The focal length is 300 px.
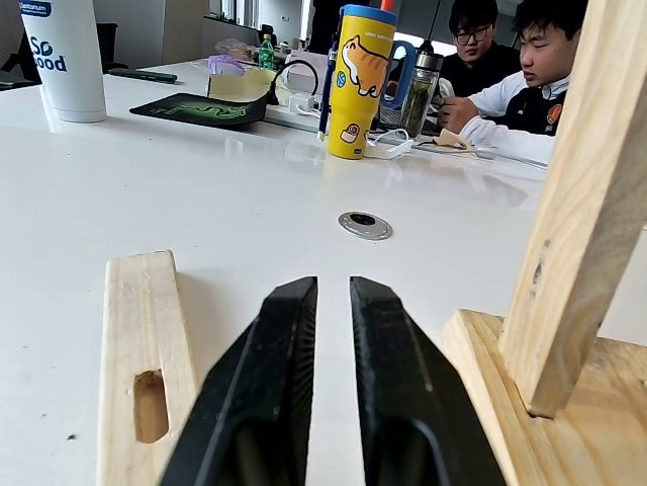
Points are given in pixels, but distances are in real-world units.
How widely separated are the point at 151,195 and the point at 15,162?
14.8 centimetres

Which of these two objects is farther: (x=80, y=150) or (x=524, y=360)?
(x=80, y=150)

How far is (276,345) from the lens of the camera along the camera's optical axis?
0.065 meters

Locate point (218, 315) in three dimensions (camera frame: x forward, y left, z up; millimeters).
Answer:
(188, 69, -31)

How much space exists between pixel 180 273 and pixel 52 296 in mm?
69

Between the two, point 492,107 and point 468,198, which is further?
point 492,107

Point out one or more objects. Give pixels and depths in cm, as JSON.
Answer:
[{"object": "round grommet", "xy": [363, 226], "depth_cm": 31.5}]

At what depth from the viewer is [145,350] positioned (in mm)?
139

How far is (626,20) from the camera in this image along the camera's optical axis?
0.089 metres

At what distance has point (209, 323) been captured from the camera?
0.182 metres

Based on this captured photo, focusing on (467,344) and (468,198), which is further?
(468,198)

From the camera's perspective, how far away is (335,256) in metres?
0.266

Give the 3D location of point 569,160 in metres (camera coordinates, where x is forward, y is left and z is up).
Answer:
(0.113, -0.088, 0.039)

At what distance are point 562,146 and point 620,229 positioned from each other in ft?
0.122

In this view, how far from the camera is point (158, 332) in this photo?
0.148 m

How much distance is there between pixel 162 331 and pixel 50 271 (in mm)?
109

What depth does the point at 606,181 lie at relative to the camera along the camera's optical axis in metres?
0.099

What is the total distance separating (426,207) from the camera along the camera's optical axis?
1.323ft
